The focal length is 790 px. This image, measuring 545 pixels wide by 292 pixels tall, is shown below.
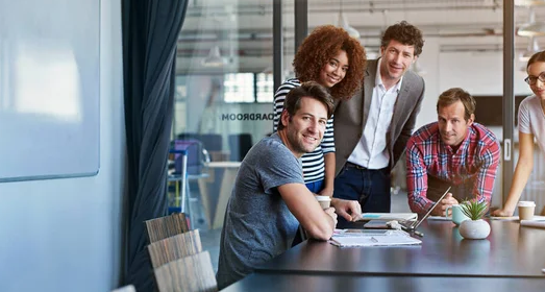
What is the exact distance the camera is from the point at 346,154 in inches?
163

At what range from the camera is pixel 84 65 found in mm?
4707

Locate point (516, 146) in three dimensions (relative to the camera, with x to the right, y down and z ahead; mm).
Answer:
(1701, 4, 5499)

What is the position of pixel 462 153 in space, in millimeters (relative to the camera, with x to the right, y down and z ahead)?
(933, 38, 3877)

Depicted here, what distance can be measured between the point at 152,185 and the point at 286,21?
155cm

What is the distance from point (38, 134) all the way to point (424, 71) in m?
3.38

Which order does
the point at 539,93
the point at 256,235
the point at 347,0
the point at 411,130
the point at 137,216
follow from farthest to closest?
the point at 347,0 > the point at 137,216 > the point at 411,130 > the point at 539,93 > the point at 256,235

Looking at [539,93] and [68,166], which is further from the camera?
[68,166]

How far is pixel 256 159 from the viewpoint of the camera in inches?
112

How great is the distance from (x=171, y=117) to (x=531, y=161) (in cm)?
247

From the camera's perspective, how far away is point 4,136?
382 centimetres

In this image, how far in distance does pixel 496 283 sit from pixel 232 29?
4.11 m

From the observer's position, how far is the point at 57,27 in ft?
14.2

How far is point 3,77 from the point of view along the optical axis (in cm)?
380

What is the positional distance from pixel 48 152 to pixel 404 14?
3120 millimetres

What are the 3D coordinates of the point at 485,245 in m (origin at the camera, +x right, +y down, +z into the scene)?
(0.74, 0.34, 2.74)

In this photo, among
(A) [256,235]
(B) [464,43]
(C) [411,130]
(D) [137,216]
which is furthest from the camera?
(B) [464,43]

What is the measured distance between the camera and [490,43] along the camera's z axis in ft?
18.9

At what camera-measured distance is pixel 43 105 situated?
13.7ft

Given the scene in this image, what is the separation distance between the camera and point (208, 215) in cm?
589

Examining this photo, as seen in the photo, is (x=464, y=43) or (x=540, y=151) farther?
(x=464, y=43)

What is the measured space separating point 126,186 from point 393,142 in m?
2.04

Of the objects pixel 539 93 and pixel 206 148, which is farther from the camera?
pixel 206 148
